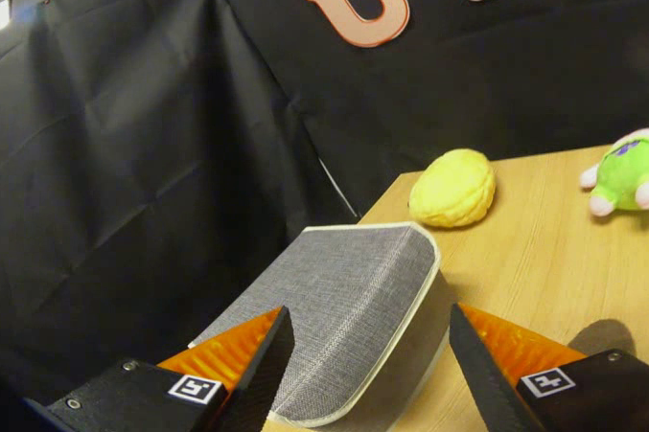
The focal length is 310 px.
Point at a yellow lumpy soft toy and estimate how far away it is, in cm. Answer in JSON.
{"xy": [453, 188], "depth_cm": 51.9}
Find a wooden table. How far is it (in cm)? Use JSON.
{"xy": [611, 274], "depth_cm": 29.7}
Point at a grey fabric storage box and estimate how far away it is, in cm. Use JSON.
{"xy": [342, 312], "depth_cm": 26.3}
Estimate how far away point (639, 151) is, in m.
0.296
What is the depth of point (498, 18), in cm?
55.5
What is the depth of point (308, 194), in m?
1.029
